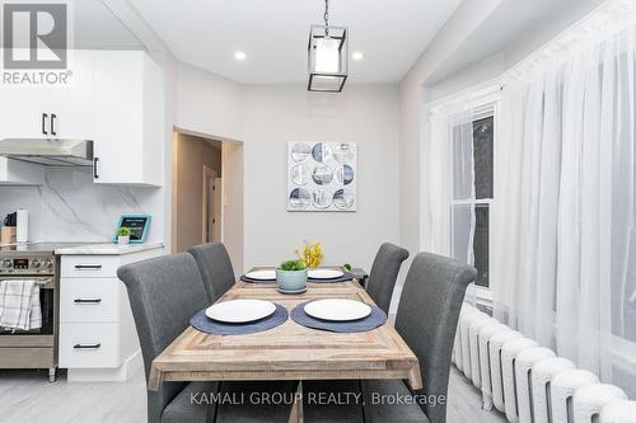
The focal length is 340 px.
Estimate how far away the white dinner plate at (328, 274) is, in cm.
215.2
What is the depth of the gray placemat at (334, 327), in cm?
121.8
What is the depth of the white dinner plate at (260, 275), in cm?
212.2
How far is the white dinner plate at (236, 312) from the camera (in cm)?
131.3
